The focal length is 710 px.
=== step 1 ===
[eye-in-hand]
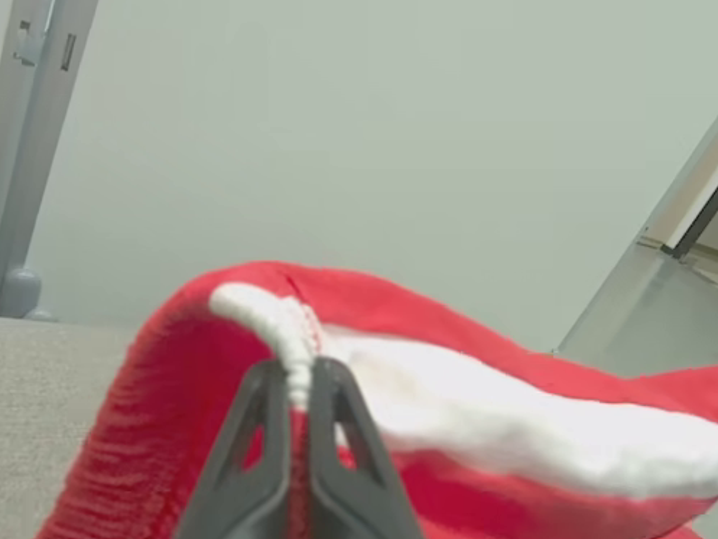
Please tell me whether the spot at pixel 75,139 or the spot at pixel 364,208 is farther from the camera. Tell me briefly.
Looks like the spot at pixel 364,208.
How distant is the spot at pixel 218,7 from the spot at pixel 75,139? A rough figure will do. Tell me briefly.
Straight line: 20 cm.
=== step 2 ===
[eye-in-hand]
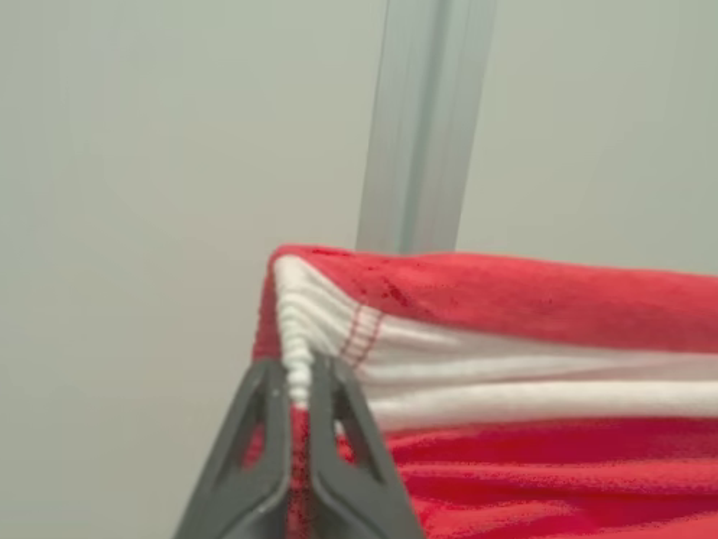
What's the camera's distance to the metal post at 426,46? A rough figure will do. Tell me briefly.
About 45 cm.
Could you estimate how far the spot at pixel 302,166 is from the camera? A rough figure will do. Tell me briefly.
Estimated at 43 cm.
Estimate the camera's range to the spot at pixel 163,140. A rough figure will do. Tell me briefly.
Close to 40 cm.
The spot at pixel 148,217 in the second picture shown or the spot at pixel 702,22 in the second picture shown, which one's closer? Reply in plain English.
Looks like the spot at pixel 148,217 in the second picture shown.
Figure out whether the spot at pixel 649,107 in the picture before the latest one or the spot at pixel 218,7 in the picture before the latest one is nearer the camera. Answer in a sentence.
The spot at pixel 218,7 in the picture before the latest one is in front.
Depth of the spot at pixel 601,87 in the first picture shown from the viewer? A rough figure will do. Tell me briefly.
Estimated at 106 cm.
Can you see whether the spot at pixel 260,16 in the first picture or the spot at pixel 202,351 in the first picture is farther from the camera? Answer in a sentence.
My answer is the spot at pixel 260,16 in the first picture.
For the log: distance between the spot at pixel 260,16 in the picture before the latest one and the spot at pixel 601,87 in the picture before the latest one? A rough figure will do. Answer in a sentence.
It's about 54 cm.
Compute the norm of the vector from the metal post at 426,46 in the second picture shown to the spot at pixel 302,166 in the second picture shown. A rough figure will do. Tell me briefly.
Roughly 11 cm.
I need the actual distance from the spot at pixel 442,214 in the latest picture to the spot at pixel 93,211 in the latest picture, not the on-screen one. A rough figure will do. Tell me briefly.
22 cm
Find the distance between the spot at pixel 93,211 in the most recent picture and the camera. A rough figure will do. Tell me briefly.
Somewhere near 38 cm.
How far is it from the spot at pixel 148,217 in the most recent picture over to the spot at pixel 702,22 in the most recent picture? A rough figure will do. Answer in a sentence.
I get 39 cm.
